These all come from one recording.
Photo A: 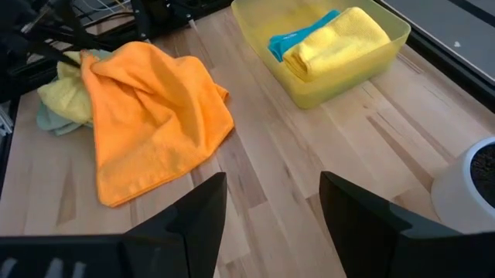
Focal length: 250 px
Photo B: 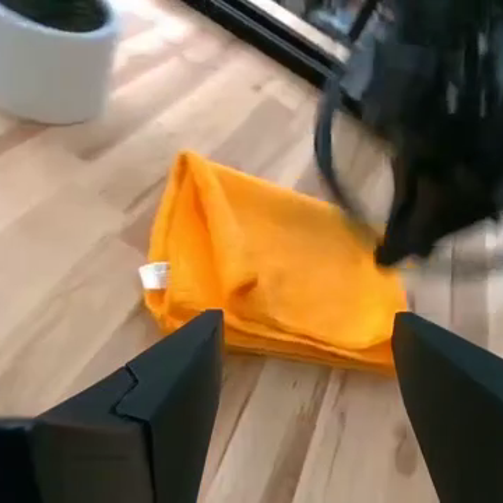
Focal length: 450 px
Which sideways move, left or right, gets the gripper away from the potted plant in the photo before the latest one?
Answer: left
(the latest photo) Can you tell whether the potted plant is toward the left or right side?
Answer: left
